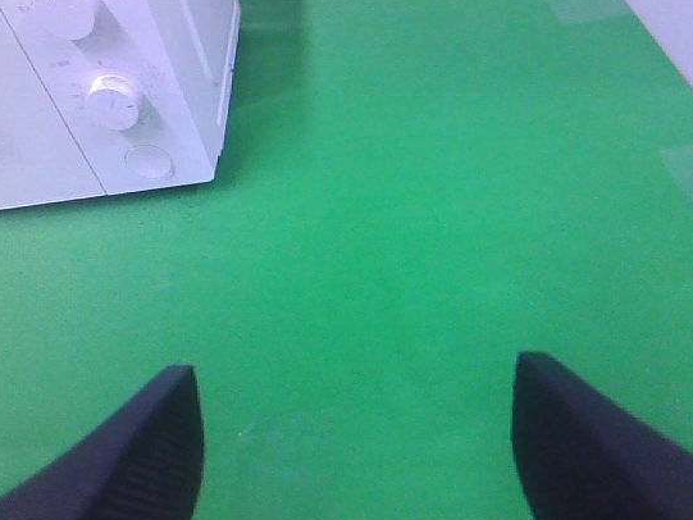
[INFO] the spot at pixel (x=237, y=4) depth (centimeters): 68.2
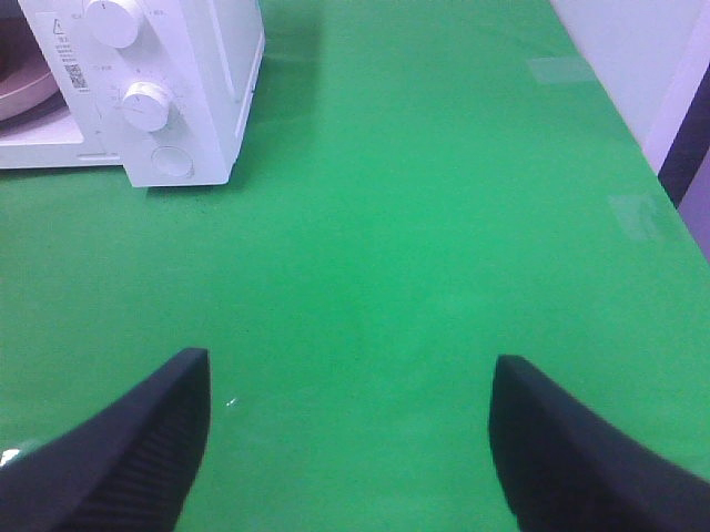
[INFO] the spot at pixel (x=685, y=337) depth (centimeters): 40.4
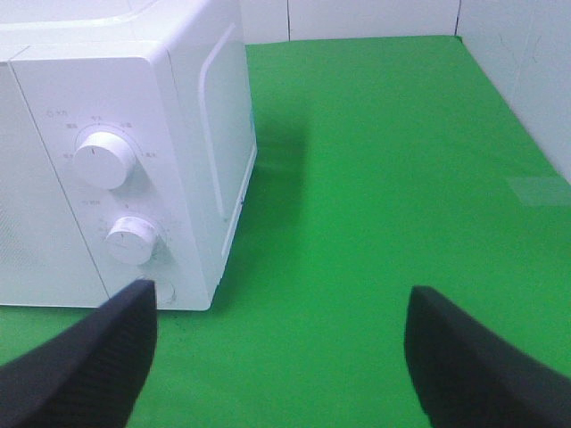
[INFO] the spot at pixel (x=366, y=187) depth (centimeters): 55.8
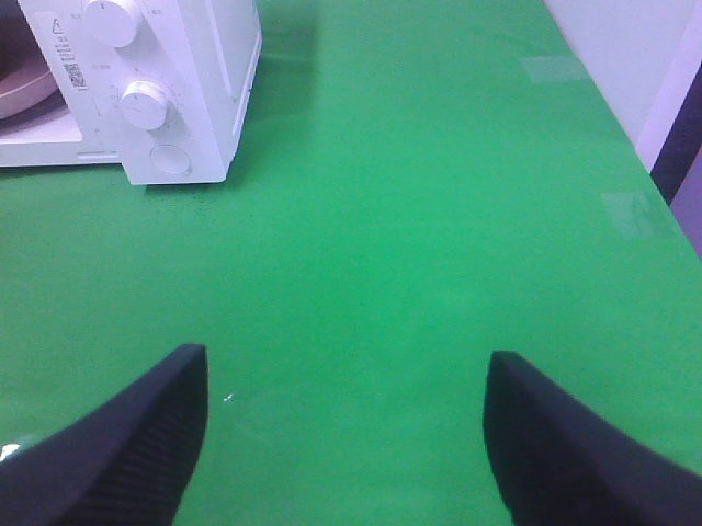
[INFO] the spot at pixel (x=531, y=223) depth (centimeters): 48.6
